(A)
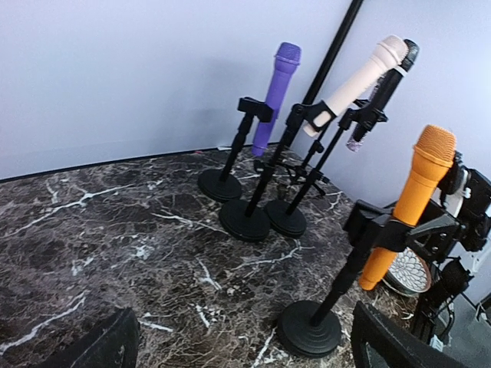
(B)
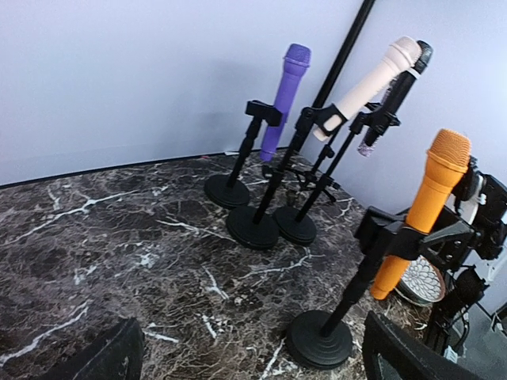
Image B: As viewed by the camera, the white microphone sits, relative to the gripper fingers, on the right.
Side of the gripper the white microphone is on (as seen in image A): right
